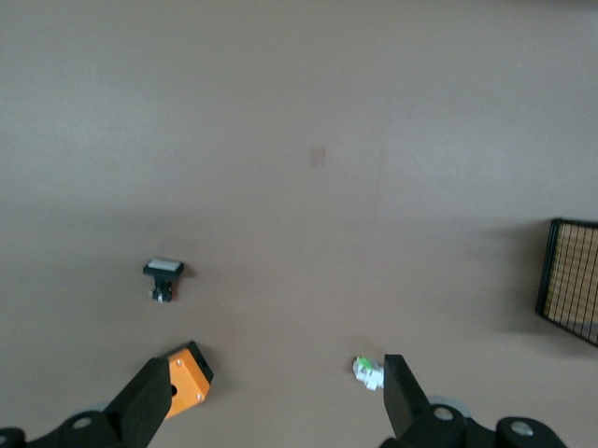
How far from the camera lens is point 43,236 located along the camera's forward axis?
541mm

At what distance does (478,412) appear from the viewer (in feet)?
1.942

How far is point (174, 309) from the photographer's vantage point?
560 millimetres

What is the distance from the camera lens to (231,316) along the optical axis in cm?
56.3

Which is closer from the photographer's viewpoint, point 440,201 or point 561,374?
point 440,201

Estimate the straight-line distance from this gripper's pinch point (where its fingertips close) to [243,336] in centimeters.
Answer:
42.5

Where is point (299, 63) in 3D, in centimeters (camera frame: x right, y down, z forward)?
(-0.4, -23.4, 51.5)

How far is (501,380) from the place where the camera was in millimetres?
585

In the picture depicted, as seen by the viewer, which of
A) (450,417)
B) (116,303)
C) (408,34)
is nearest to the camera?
(450,417)

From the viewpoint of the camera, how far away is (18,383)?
0.571 meters

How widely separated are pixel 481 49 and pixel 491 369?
493 millimetres

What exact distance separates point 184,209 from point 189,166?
64 millimetres

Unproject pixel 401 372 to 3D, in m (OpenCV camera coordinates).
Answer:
(0.036, 0.052, 0.130)

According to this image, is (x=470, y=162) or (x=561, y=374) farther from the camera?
(x=561, y=374)

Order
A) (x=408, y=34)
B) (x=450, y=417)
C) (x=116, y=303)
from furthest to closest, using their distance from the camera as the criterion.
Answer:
(x=116, y=303), (x=408, y=34), (x=450, y=417)

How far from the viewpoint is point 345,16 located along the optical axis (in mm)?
507

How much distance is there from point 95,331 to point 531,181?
2.328ft

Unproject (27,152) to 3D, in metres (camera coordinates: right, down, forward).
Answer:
(-0.401, -0.110, 0.524)

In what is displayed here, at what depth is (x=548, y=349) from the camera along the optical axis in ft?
1.904

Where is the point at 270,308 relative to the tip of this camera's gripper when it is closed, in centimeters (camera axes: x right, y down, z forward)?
(-3.8, 6.3, 39.8)

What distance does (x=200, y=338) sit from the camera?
0.567 meters

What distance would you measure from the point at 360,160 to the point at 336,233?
4.52 inches

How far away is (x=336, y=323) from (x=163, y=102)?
1.378ft

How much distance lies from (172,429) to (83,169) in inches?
17.11

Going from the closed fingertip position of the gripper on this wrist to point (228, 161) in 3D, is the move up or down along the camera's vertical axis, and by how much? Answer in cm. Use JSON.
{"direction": "up", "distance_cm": 16.1}

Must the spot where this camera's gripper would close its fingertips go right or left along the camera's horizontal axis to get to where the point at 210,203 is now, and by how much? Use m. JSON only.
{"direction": "left", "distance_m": 0.125}

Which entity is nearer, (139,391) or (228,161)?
(139,391)
